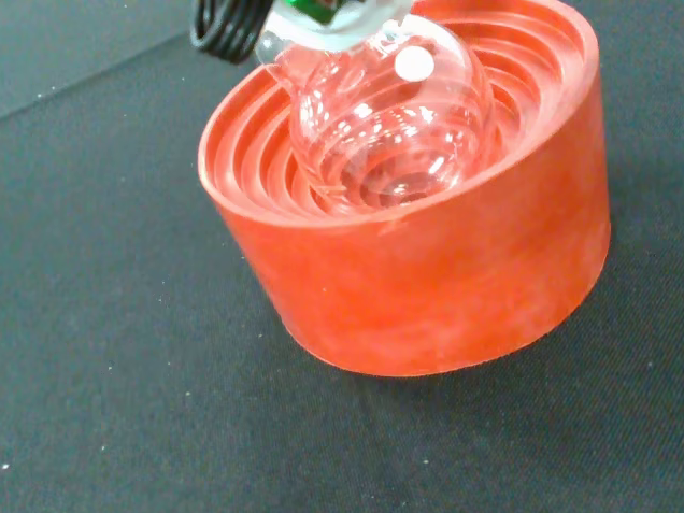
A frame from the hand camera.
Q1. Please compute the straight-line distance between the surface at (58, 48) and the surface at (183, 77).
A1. 14.4 cm

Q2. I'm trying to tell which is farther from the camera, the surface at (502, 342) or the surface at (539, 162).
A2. the surface at (502, 342)

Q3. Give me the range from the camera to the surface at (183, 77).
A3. 32.6 cm

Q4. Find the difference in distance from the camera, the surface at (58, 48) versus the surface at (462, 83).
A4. 26.4 cm

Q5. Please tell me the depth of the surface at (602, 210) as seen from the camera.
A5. 15.7 cm

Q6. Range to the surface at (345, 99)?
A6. 15.7 cm

